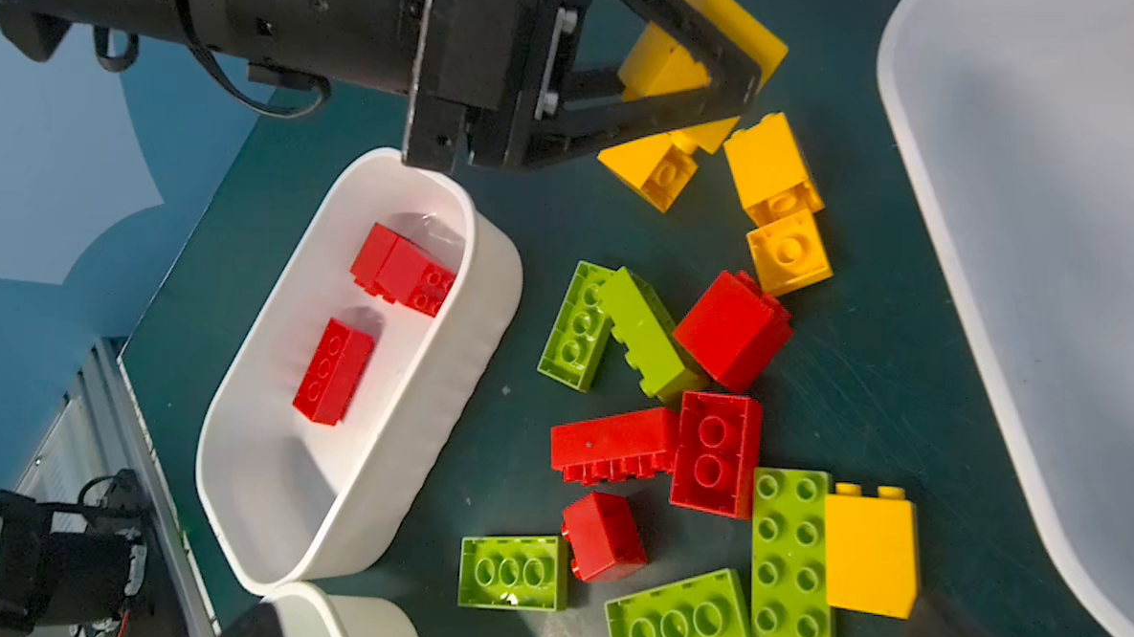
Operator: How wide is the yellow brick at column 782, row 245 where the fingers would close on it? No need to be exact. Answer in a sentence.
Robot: To grasp the yellow brick at column 782, row 245, the gripper must open about 3 cm.
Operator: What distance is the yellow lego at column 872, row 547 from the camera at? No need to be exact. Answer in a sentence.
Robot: Relative to the camera, the yellow lego at column 872, row 547 sits at a depth of 25 cm.
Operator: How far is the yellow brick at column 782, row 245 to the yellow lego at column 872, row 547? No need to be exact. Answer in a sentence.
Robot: The real-world distance between the yellow brick at column 782, row 245 and the yellow lego at column 872, row 547 is approximately 13 cm.
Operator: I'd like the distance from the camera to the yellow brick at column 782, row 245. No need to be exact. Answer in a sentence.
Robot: The camera is separated from the yellow brick at column 782, row 245 by 31 cm.
